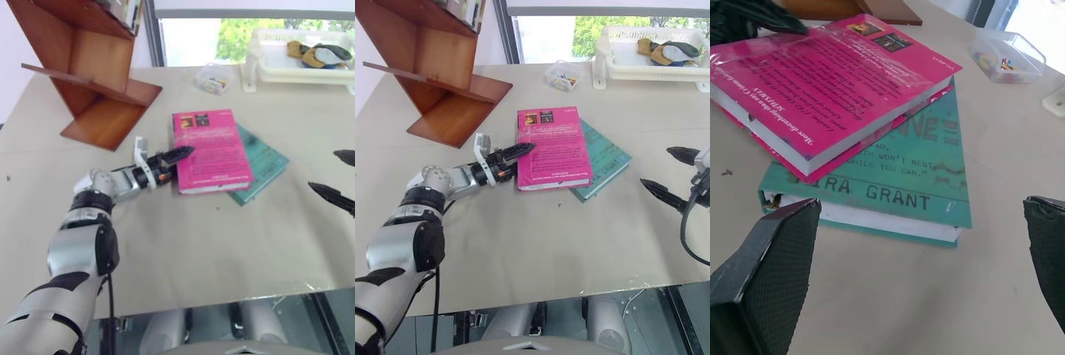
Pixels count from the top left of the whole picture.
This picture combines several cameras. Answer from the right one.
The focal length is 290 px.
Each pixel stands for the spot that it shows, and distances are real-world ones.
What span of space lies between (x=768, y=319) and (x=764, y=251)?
1.5 cm

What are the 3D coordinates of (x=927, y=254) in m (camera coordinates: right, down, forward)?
(0.032, 0.061, 0.226)

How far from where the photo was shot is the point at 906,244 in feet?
0.750

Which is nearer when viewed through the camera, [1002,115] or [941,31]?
[1002,115]

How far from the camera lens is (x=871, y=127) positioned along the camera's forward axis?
0.237m

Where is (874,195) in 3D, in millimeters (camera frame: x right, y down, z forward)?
(-9, 14, 219)

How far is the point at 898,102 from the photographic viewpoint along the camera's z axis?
0.844ft

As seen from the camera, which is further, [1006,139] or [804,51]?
[1006,139]

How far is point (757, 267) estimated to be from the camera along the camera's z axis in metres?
0.061

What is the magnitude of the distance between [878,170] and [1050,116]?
0.301 m

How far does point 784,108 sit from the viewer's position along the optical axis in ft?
0.732

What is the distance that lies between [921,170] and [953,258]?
76 mm

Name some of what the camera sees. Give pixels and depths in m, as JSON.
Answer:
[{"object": "bright pink paperback book", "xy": [822, 88], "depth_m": 0.247}, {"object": "teal-green paperback book", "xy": [907, 177], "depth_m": 0.237}]

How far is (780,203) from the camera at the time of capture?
8.60 inches

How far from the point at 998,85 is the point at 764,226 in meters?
0.437

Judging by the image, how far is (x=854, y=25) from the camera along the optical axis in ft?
1.103

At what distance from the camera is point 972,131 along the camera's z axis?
34.2 centimetres

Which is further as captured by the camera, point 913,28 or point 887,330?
point 913,28
